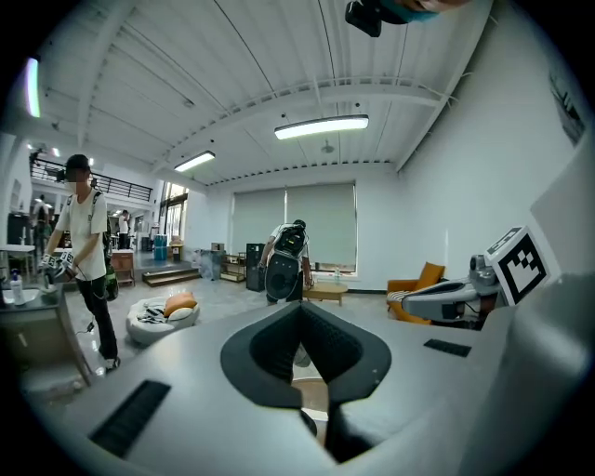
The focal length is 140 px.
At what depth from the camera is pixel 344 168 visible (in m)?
3.15

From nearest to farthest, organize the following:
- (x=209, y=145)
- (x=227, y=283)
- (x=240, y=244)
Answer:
(x=209, y=145) < (x=227, y=283) < (x=240, y=244)

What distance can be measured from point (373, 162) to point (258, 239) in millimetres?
3624

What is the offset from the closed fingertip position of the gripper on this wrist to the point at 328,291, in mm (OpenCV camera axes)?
(424, 764, 1803)

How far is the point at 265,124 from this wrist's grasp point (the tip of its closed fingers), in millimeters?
2623

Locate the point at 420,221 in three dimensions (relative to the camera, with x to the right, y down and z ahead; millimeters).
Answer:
(2347, -245, 2208)

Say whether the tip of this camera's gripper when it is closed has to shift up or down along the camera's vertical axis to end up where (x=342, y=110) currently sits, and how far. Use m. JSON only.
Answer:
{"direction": "up", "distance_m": 1.854}

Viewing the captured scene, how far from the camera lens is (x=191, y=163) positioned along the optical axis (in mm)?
2215

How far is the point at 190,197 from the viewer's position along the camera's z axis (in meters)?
4.58

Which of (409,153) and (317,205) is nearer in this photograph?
(409,153)

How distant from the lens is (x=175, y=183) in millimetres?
3164

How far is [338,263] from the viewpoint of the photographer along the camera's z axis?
334.4 centimetres

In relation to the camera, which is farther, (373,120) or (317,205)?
(317,205)

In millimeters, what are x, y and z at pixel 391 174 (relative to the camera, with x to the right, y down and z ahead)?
(2281, -1474, 2929)

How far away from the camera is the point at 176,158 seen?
92.60 inches

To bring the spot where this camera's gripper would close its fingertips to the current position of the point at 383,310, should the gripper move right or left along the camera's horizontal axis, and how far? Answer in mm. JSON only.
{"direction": "right", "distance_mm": 1506}

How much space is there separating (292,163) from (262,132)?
1.19 m

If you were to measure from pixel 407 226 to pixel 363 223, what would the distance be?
1.03 meters

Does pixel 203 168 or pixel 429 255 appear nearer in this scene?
pixel 429 255

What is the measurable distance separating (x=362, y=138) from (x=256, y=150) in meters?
2.10

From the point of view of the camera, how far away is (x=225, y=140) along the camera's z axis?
2.21m

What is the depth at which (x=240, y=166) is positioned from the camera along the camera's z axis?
327.4 centimetres

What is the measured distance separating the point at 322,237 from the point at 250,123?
2826mm

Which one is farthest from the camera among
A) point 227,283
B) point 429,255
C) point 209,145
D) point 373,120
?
point 227,283

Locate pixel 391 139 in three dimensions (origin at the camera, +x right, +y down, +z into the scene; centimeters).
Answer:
(174.4, -177.0, 205.6)

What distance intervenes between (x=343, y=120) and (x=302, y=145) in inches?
49.81

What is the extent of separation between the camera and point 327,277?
3.30 metres
